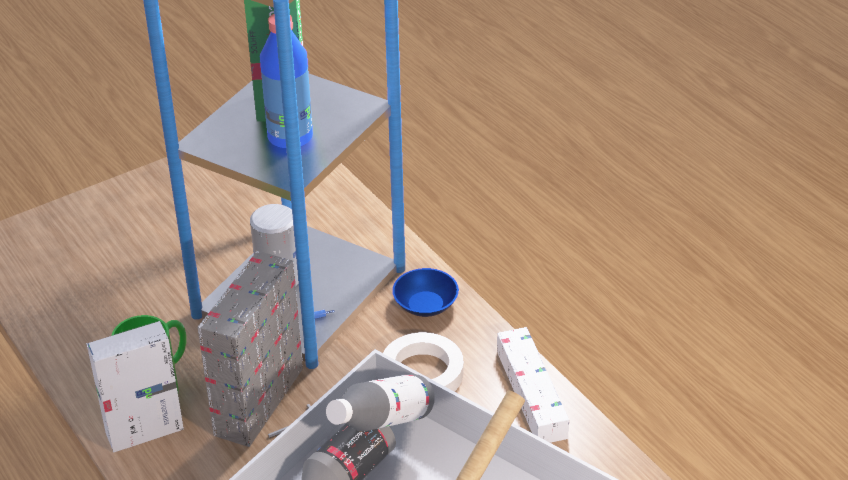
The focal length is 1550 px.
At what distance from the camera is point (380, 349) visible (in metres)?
2.22

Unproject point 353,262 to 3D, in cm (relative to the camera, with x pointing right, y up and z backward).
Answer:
(-10.6, -3.4, -233.9)

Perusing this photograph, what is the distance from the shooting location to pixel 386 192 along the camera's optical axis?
3650mm

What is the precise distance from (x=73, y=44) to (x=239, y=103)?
2140 mm

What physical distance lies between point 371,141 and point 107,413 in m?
1.86

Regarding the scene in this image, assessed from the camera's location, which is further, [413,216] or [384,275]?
[413,216]

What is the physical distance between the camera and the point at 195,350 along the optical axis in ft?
7.29

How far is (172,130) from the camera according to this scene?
205.2 centimetres

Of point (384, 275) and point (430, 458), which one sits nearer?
point (430, 458)

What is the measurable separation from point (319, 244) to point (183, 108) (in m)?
1.65

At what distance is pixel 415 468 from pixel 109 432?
0.41 meters

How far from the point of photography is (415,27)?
4.20 m

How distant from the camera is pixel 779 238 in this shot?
3.50 m

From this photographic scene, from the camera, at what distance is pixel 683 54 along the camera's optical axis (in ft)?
13.37

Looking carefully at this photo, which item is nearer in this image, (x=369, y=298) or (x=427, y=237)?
(x=369, y=298)

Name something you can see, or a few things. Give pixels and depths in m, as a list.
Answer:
- bowl [425, 291]: 2.304 m

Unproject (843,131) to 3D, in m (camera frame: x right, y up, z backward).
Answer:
(1.028, 0.266, -3.807)

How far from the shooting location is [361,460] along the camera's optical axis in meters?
1.98
